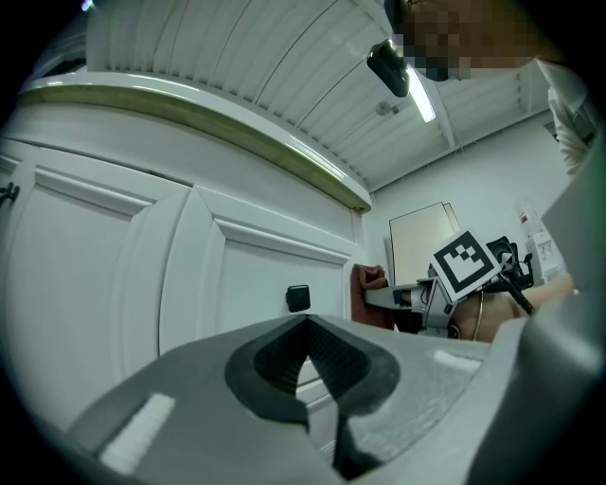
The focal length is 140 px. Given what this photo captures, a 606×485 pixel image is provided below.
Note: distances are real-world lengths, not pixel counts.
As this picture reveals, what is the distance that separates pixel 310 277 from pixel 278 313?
0.221 feet

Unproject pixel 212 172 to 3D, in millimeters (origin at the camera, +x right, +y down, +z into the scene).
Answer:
(-114, -88, 151)

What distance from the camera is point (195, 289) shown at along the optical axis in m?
0.111

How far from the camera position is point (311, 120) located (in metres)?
1.712

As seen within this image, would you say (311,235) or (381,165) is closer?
(311,235)

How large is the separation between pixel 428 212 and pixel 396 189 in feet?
2.972

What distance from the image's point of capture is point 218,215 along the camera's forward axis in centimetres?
13.8

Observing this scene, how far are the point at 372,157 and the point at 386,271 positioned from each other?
78.59 inches

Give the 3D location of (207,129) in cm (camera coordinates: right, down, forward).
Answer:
(-13.6, -16.3, 14.9)

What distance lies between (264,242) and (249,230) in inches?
0.93

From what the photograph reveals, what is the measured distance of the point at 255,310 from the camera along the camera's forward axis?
14.5 centimetres

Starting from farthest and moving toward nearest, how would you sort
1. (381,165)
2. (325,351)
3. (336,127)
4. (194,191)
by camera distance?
(381,165) > (336,127) > (194,191) > (325,351)

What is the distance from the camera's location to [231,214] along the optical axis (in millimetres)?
147

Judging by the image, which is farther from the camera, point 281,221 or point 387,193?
point 387,193

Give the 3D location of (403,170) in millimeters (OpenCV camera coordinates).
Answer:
(1904, -1363, 2201)

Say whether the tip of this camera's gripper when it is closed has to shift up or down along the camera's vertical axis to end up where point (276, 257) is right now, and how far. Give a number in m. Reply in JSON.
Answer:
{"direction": "up", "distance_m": 0.035}

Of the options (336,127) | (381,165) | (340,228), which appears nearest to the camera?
(340,228)

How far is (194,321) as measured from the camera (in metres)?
0.102

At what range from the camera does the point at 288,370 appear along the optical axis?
0.246 feet

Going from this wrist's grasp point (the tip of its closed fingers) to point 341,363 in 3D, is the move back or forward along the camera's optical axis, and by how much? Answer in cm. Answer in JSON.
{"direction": "back", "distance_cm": 4.4}

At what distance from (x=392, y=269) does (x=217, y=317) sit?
2.464m

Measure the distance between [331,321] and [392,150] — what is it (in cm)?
289.6

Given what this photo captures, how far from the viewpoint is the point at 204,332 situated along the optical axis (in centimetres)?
10.5

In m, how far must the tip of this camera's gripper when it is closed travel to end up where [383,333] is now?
0.057

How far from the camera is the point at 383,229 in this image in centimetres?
236.1

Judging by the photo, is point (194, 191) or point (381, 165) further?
point (381, 165)

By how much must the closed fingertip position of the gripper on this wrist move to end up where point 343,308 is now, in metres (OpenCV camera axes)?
(0.060, 0.058, 0.116)
